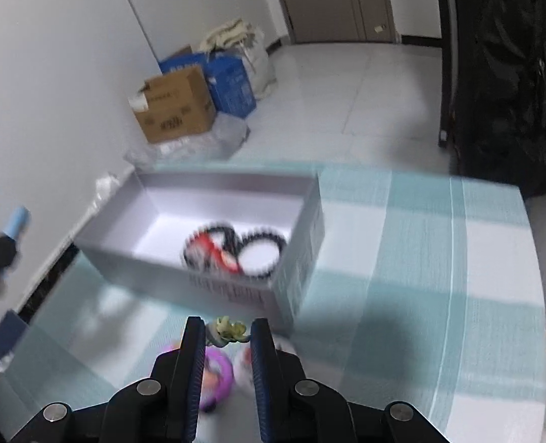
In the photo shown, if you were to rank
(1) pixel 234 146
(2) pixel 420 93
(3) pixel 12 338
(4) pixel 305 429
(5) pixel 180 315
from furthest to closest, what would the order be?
(2) pixel 420 93
(1) pixel 234 146
(3) pixel 12 338
(5) pixel 180 315
(4) pixel 305 429

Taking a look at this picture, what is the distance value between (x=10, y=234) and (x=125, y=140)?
1.128 metres

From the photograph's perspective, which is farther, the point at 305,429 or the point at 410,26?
the point at 410,26

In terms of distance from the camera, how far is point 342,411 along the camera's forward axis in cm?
6.5

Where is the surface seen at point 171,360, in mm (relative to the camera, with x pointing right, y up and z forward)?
(-31, -43, 87)

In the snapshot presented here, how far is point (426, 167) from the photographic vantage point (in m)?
0.924

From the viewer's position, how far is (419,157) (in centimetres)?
96.7

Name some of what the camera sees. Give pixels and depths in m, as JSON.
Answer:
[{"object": "small yellow-green charm", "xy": [229, 330], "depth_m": 0.120}, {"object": "small table", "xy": [423, 300], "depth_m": 0.194}, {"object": "box", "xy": [302, 260], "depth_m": 0.201}]

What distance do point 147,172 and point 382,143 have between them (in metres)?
0.967

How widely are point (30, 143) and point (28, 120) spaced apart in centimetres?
7.8

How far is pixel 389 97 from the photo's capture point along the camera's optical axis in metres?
1.316

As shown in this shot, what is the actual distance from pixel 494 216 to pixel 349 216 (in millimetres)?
138

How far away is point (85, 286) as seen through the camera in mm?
266

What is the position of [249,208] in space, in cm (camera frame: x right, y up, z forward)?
(-2.0, 1.1, 26.4)

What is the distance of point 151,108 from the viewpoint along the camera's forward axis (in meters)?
1.028

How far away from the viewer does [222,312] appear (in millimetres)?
202

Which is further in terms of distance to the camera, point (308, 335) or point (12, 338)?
point (12, 338)

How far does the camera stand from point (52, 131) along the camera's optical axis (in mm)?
816
